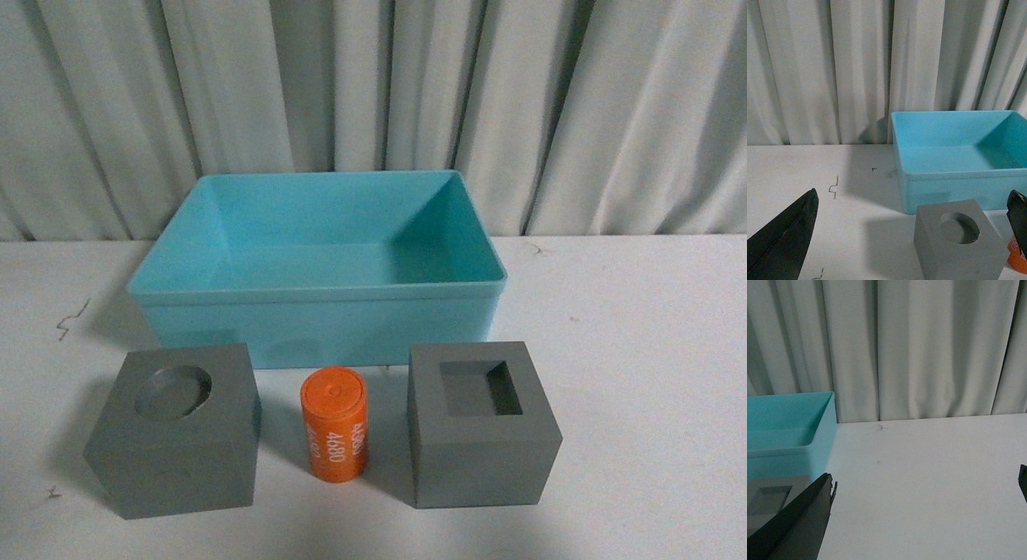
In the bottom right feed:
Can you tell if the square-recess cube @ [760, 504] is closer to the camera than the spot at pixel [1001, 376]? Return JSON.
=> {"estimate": true}
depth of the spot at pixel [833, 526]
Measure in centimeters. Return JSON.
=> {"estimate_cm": 38.0}
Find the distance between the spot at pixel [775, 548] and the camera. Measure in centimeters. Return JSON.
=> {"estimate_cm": 6.3}
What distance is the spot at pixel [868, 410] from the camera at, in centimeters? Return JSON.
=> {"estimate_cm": 64.6}
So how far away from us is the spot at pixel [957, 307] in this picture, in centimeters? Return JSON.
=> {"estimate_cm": 51.4}
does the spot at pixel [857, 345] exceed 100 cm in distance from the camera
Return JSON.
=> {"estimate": false}
